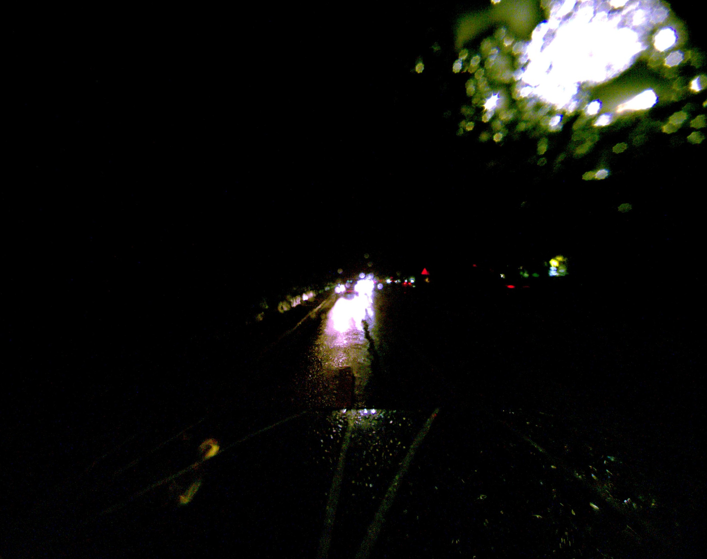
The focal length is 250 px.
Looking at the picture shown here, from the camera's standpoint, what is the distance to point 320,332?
26.5 feet

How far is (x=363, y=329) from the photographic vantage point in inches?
329

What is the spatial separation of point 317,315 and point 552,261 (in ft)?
264

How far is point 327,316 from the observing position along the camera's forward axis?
11476 millimetres

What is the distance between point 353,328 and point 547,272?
73437mm

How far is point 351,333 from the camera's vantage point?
7714 mm

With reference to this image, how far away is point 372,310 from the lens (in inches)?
513

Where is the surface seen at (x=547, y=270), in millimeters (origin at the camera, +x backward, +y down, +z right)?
(-63266, -3136, 49193)

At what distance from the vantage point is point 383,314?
38.0 feet

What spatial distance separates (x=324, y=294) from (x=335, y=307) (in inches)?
315

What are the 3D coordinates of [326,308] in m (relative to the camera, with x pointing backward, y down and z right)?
(-14.82, 1.53, -1.67)

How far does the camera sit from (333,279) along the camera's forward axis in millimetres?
40427

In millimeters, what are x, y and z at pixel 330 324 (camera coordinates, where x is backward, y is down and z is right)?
(-9523, 1609, -921)

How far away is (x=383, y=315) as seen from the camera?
1136 cm

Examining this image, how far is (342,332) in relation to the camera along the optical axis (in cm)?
803
